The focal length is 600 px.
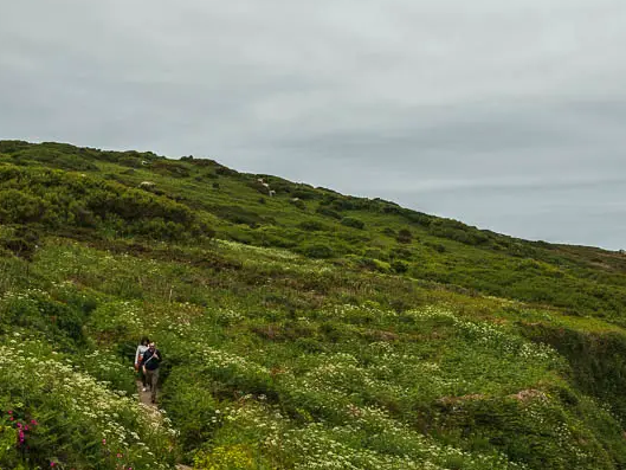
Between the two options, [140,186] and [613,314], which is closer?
[613,314]

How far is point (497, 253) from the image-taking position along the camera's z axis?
6826 cm

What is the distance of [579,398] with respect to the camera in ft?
72.5

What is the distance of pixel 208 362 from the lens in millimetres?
18706

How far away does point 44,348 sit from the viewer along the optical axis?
1535cm

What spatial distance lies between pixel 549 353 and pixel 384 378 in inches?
388

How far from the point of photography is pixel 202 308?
26291 millimetres

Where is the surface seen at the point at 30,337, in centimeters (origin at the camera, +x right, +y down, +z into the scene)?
(-695, 270, 1645)

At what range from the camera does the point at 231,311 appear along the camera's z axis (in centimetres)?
2630

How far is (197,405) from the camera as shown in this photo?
15.1 m

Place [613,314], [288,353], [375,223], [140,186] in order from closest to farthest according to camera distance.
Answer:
[288,353] → [613,314] → [140,186] → [375,223]

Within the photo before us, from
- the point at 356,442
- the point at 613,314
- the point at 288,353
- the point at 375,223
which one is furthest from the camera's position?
the point at 375,223

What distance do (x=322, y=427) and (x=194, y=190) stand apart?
62494mm

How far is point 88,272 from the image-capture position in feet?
92.0

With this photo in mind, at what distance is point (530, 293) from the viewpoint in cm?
4430

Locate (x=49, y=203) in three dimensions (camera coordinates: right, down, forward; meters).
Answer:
(-16.01, -1.69, 41.65)

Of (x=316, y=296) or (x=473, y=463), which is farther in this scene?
(x=316, y=296)

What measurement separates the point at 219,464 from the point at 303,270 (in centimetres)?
2910

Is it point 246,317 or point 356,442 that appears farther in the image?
point 246,317

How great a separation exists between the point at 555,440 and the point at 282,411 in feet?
30.0

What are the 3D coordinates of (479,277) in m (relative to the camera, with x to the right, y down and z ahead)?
(14.23, 3.60, 49.21)

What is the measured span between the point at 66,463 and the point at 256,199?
71167 mm

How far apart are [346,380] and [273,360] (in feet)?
9.09
